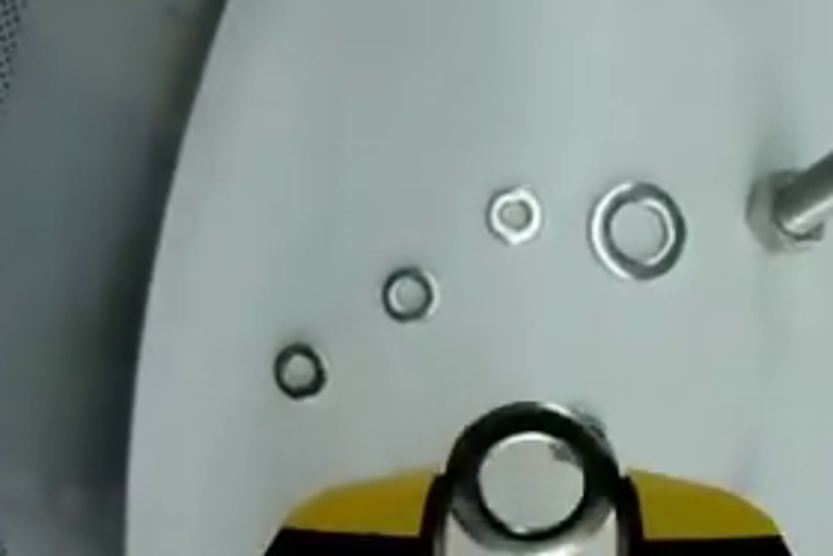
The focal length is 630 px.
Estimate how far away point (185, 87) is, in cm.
23.7
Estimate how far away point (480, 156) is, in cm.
22.5
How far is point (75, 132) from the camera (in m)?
0.191
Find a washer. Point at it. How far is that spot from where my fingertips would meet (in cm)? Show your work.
Where the fingertips would meet: at (529, 489), depth ≈ 12.5 cm
Washer: at (638, 194), depth ≈ 22.5 cm
Forward = object depth - fingertip depth = 22.5 - 12.5 = 10.0 cm
Right of the fingertips ≈ 4.2 cm
Down from the fingertips ≈ -6.4 cm
Distance = √(forward² + right² + down²) = √(10.0² + 4.2² + (-6.4)²) = 12.6 cm
